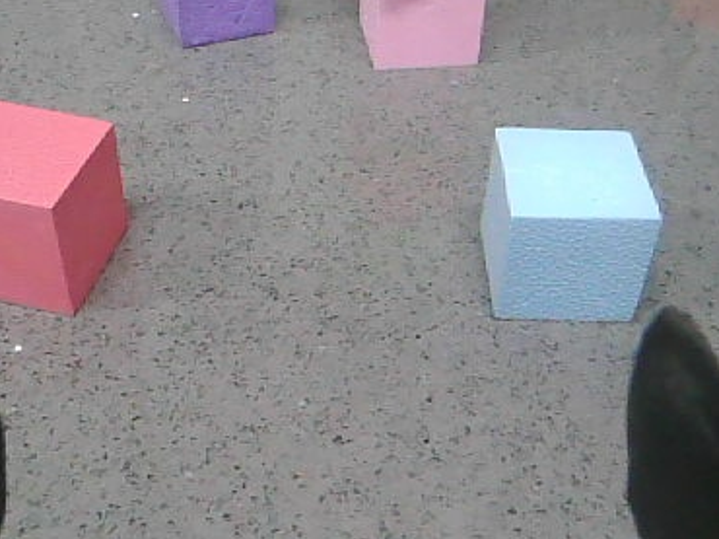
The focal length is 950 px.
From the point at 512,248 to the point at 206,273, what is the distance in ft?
0.449

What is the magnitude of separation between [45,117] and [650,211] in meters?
0.254

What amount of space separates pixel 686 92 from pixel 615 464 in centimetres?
27.1

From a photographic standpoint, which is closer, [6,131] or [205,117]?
[6,131]

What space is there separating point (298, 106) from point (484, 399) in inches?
8.64

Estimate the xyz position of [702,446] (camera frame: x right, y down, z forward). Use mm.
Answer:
(32, 17, 93)

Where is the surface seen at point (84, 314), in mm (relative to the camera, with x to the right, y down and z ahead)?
(-117, 19, 407)

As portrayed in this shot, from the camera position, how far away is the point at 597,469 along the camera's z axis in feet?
1.180

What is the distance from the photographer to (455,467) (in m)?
0.357

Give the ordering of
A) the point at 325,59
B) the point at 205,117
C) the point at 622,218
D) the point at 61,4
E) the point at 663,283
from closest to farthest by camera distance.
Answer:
1. the point at 622,218
2. the point at 663,283
3. the point at 205,117
4. the point at 325,59
5. the point at 61,4

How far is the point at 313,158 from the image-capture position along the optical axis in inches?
19.32

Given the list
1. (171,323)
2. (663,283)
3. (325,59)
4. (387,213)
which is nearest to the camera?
(171,323)

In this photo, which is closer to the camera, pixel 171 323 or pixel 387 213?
pixel 171 323

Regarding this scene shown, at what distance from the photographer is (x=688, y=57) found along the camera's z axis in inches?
22.71

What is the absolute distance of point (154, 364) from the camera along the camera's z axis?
1.272 ft

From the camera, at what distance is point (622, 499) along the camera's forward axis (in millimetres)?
351

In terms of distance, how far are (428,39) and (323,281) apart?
0.626ft

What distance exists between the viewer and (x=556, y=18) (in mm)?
606

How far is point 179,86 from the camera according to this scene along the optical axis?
537 mm

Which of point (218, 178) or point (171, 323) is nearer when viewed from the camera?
point (171, 323)

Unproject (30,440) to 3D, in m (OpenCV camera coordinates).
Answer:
(-0.123, 0.064, 0.360)

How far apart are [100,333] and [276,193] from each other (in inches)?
4.59

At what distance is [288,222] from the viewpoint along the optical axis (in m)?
0.454
